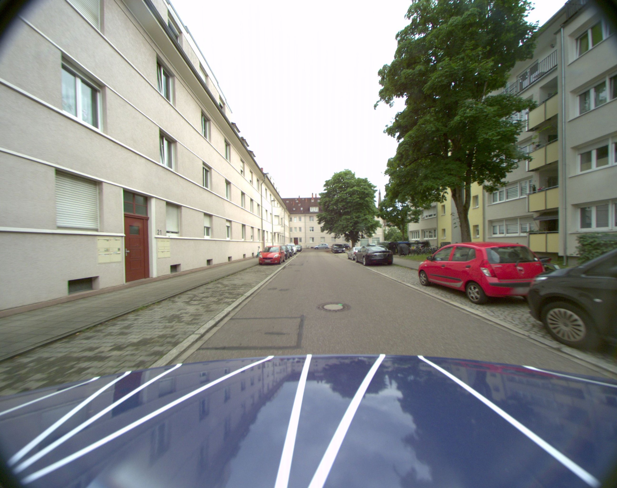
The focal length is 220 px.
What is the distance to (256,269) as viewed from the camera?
1487 cm

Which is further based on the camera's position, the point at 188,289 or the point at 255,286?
the point at 255,286

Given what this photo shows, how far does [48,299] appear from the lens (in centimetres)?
514

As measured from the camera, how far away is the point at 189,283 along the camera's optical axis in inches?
357

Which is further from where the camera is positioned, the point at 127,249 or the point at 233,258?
the point at 233,258

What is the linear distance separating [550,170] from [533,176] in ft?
2.81

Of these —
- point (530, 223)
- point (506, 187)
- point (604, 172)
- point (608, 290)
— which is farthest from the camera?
point (506, 187)

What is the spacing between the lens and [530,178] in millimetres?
15387

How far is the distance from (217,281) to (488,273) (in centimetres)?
962

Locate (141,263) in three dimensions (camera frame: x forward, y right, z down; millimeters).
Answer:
(8193, -6380, 662)

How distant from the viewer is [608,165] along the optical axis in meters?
9.51

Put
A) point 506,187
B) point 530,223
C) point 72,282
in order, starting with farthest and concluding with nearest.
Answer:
point 506,187 > point 530,223 > point 72,282

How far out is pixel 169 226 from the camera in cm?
983

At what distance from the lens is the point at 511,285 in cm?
496

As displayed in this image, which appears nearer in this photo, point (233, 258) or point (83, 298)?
point (83, 298)

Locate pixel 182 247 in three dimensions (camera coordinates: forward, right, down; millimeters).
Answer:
(10481, -6157, 39)

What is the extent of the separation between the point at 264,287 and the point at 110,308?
15.1 ft

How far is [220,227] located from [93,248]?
879 cm

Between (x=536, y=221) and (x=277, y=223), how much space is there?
101 feet

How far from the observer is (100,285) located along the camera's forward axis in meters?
6.38

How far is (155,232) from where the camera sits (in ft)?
28.6

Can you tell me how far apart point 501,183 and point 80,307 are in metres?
21.4

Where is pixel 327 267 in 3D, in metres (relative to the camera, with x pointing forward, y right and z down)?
(14.77, 1.24, 1.47)
